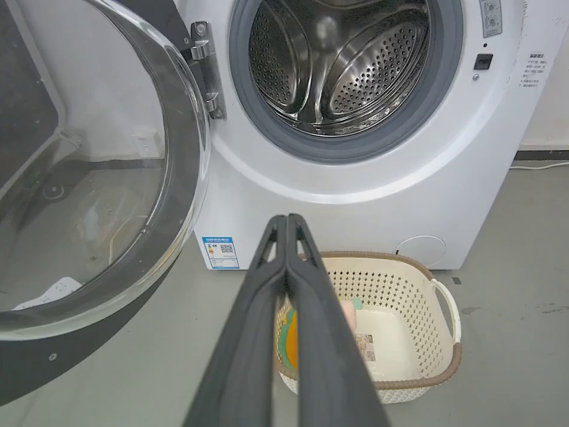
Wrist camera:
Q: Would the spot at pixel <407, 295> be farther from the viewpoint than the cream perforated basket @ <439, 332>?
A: Yes
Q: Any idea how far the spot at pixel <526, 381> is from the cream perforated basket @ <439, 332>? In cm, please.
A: About 22.4 cm
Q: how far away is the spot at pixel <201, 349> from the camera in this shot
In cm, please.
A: About 60.6 cm
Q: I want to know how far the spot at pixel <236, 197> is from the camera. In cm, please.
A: About 56.8 cm
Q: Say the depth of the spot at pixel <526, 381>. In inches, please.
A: About 19.8 in
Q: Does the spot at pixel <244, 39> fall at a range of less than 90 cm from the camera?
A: Yes
